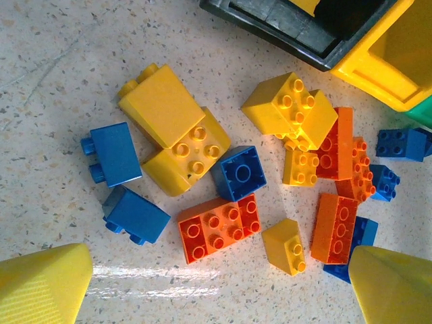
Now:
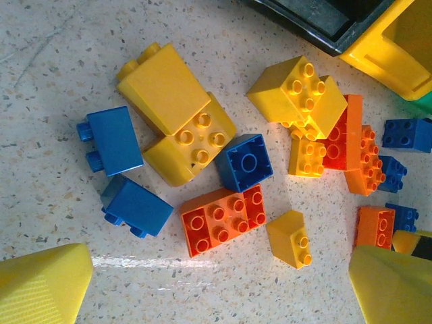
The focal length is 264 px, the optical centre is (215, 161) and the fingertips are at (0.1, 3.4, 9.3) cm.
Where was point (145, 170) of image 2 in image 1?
[144, 180]
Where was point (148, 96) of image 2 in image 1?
[146, 112]
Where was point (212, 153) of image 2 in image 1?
[208, 164]
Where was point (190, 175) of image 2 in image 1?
[187, 186]
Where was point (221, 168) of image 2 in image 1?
[217, 178]
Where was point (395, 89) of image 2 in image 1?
[385, 101]
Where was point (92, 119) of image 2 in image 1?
[95, 135]
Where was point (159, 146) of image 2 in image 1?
[157, 159]
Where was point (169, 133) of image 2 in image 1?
[166, 146]
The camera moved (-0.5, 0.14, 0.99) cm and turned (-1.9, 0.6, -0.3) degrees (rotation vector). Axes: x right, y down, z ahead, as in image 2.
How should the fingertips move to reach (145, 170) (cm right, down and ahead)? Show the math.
Same point in image 1: (144, 180)
Lens distortion: small
With the camera's turn undone = (144, 180) rotated by (1.9, -0.6, 0.3) degrees = (141, 171)
Parallax in x = 141 - 145 = -4 px, too small to triangulate
Depth by eye ~ 16.9 cm
Right of the camera = (x - centre x) * depth / focal length = (145 - 215) * 16.9 / 264 = -4.5 cm
Down from the camera = (y - centre y) * depth / focal length = (170 - 161) * 16.9 / 264 = 0.6 cm
Offset = (right, down, depth) - fingertips = (-4.5, 0.6, 16.9) - (0.1, 3.4, 9.3) = (-4.6, -2.8, 7.6) cm
Between the fingers? no
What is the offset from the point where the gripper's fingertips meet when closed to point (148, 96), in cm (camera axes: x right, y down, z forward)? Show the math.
Same point in image 1: (146, 112)
Lens distortion: small
With the camera's turn undone = (146, 112) rotated by (1.9, -0.6, 0.3) degrees = (143, 102)
Parallax in y = 102 - 96 = 6 px, too small to triangulate
Depth by eye ~ 13.5 cm
Right of the camera = (x - centre x) * depth / focal length = (148 - 215) * 13.5 / 264 = -3.4 cm
Down from the camera = (y - centre y) * depth / focal length = (96 - 161) * 13.5 / 264 = -3.3 cm
Offset = (right, down, depth) - fingertips = (-3.4, -3.3, 13.5) - (0.1, 3.4, 9.3) = (-3.5, -6.7, 4.2) cm
Between the fingers? no
